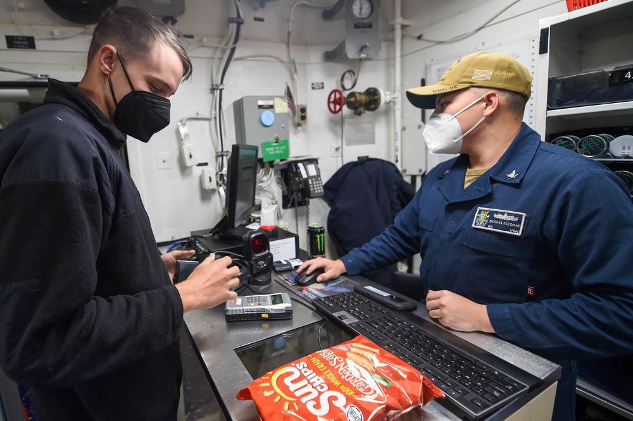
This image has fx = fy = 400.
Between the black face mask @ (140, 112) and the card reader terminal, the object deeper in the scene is the card reader terminal.
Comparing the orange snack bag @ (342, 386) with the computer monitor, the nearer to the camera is the orange snack bag.
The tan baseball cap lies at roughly 841 millimetres from the camera.
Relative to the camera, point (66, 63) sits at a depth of 1383 millimetres.
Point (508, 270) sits 764 millimetres from the camera.
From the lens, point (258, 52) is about 1697 millimetres away.
